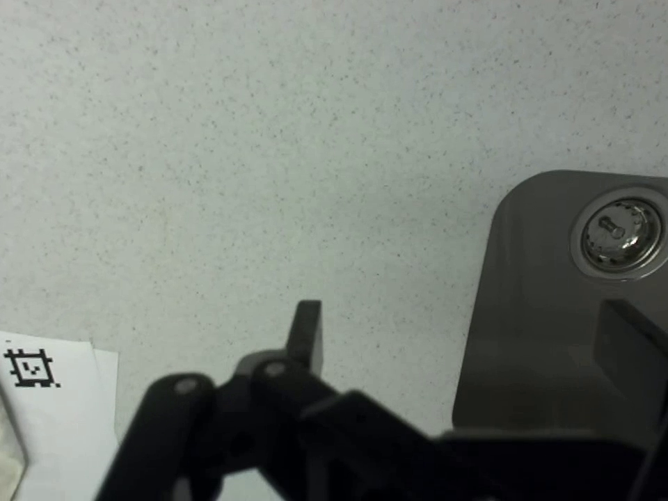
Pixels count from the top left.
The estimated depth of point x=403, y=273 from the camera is 39.3 centimeters.
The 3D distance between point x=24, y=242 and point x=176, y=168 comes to 14.6 centimeters.
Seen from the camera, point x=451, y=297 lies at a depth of 39.8 centimeters.
